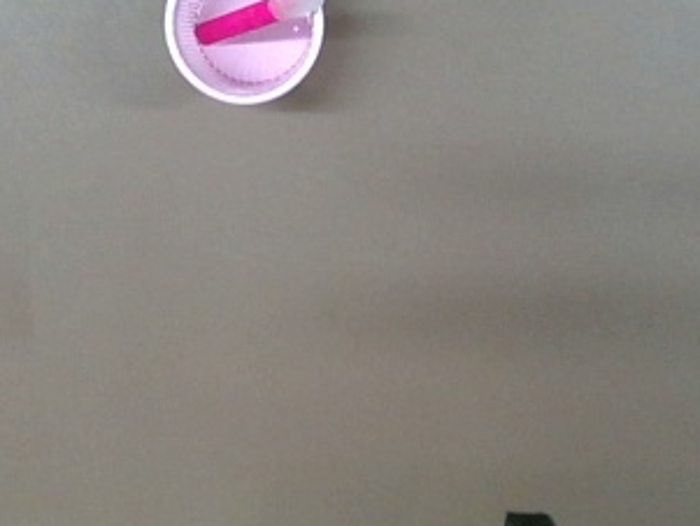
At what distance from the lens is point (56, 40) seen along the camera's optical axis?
0.595 meters

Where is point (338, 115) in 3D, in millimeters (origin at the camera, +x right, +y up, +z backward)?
(-9, 102, -618)

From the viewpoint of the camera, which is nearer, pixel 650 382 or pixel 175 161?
pixel 175 161

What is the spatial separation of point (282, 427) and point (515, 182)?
24.5cm

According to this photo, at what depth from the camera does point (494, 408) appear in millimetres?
677

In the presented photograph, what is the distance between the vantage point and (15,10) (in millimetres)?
588

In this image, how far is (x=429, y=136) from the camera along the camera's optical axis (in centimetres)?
62.5

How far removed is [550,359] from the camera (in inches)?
26.37

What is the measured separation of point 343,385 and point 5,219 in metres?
0.269

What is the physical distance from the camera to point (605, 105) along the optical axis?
0.627 m

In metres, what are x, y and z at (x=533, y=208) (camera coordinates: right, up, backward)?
(0.128, 0.039, -0.642)

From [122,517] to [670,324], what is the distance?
0.432m

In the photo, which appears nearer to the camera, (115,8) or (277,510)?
(115,8)

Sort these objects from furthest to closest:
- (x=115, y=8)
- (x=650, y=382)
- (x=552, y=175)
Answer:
(x=650, y=382)
(x=552, y=175)
(x=115, y=8)

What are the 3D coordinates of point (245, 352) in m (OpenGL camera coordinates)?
(-0.077, -0.065, -0.656)

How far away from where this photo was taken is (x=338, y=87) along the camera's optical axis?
61.3 cm

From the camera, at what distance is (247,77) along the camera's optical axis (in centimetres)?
60.4

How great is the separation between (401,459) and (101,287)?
0.838ft

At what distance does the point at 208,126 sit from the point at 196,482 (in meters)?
0.267

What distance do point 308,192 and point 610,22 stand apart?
9.25 inches

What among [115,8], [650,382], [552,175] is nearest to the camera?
[115,8]

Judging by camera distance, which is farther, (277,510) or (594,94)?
(277,510)

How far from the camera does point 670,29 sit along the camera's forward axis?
2.021ft
